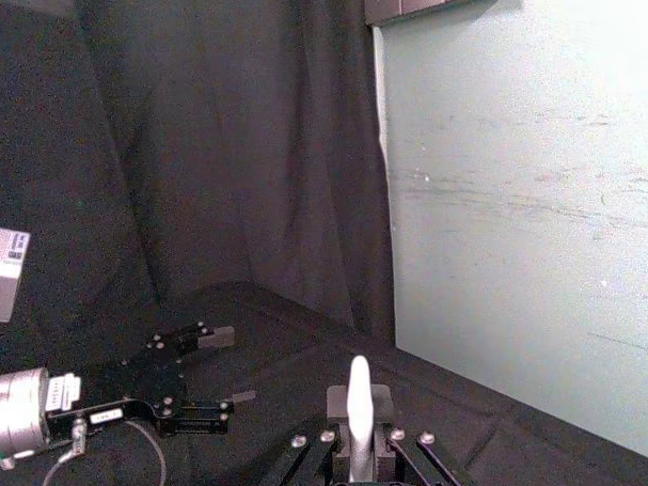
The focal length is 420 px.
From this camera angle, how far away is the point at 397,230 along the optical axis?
36.26 inches

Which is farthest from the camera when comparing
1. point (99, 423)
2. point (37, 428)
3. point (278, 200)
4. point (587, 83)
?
point (278, 200)

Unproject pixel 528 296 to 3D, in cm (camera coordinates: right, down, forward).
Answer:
(36.2, 9.4, 73.4)

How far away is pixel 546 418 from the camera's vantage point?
0.42m

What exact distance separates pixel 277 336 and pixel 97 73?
502 mm

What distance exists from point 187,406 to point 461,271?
629mm

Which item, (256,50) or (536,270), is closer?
(536,270)

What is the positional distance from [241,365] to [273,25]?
598 mm

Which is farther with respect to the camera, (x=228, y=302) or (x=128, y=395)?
(x=228, y=302)

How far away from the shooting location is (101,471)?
41.6 cm

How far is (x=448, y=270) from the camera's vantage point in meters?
0.85

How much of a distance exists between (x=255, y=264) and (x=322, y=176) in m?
0.23

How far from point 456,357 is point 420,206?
33.0 centimetres

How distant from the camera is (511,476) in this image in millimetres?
363

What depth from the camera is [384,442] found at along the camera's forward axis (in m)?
0.14

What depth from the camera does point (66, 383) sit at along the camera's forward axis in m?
0.33

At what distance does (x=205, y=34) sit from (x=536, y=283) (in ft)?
2.35

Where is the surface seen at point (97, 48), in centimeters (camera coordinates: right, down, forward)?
(-35.4, -30.4, 65.4)

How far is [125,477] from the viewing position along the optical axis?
0.41 metres

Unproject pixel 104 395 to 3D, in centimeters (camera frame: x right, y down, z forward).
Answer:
(-17.0, 11.8, 32.6)

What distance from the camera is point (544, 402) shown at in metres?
0.77

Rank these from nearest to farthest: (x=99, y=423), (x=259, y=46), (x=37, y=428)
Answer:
1. (x=37, y=428)
2. (x=99, y=423)
3. (x=259, y=46)

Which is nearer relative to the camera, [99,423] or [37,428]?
[37,428]
